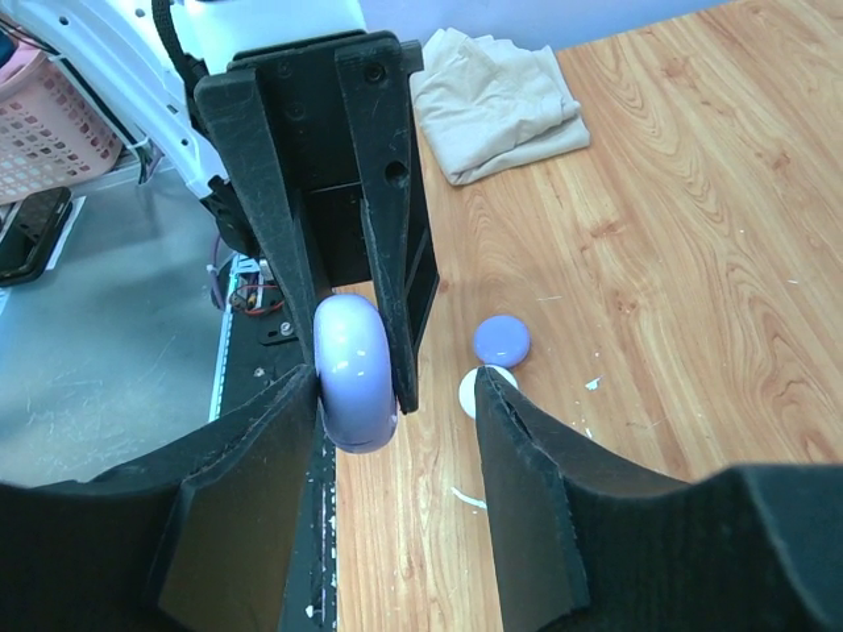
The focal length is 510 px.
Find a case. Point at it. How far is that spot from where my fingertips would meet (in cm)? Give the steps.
Where the fingertips would meet: pixel (395, 380), depth ≈ 14.9 cm
Case: pixel (356, 371), depth ≈ 14.4 cm
Forward = object depth - fingertip depth = 14.4 - 14.9 = -0.5 cm
Right of the fingertips ≈ -1.1 cm
Down from the fingertips ≈ -0.3 cm
Distance = √(forward² + right² + down²) = √((-0.5)² + (-1.1)² + (-0.3)²) = 1.2 cm
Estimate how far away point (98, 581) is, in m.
0.05
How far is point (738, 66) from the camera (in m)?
0.58
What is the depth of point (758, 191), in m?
0.48
